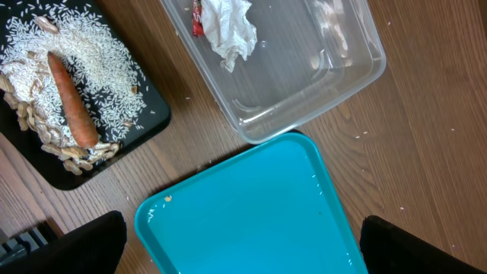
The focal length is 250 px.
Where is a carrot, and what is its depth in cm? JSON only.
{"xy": [80, 122], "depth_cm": 31.1}
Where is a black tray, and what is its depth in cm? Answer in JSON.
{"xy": [62, 179], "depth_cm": 33.6}
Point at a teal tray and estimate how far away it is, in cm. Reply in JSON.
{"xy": [251, 219], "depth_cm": 40.0}
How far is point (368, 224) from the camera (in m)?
0.091
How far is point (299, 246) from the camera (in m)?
0.423
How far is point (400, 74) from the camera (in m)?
0.391
